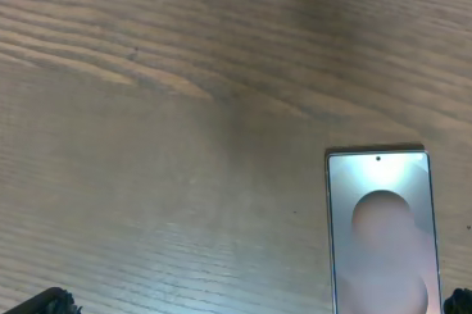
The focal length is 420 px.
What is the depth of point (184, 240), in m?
0.303
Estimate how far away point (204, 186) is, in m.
0.309
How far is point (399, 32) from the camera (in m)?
0.330
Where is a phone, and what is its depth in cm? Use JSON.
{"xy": [379, 177], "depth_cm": 30.4}
